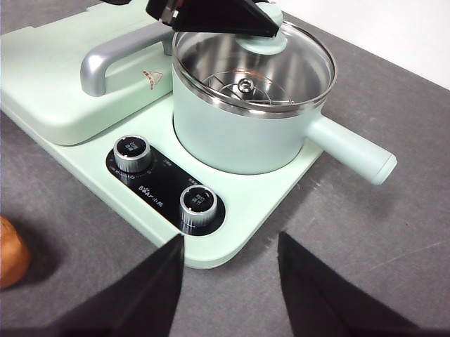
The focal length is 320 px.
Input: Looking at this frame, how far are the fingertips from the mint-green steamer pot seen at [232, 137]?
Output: 172 mm
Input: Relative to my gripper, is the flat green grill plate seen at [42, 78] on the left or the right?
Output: left
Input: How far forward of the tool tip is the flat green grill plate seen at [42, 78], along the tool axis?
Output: 232 mm
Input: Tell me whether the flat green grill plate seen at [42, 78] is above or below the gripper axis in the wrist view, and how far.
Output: 40 mm up
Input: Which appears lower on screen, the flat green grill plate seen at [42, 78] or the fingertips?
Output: the fingertips
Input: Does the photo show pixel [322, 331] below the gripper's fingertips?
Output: yes
